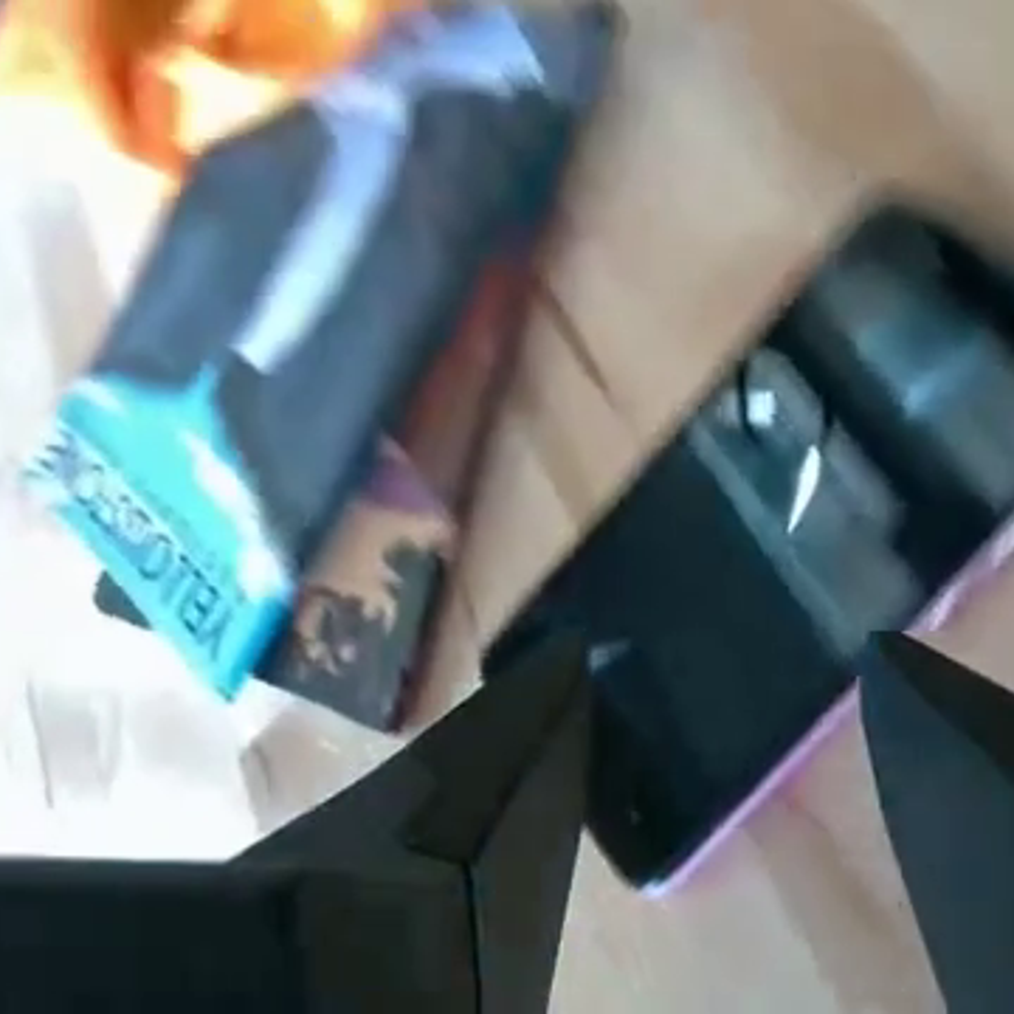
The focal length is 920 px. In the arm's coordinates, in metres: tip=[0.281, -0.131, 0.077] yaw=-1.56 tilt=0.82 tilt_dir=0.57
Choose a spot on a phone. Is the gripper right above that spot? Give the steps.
Phone: at (840, 550)
Where the gripper would land: (907, 727)
Offset right in the image ≈ -0.009 m
Offset up in the image ≈ 0.036 m
Image right, in the arm's axes = (cos(yaw), sin(yaw)) = (cos(-1.56), sin(-1.56)) = (0.011, -1.000)
Image up, in the arm's axes = (-sin(yaw), cos(yaw)) = (1.000, 0.011)
Move = offset right × image right + offset up × image up = -0.009 × (0.011, -1.000) + 0.036 × (1.000, 0.011) = (0.036, 0.009) m
Target = tip + move = (0.281, -0.131) + (0.036, 0.009) = (0.317, -0.122) m
Length of the move = √(0.036² + 0.009²) = 0.037 m
Lined up (within 0.02 m)? 0.037 ≥ 0.02, so no
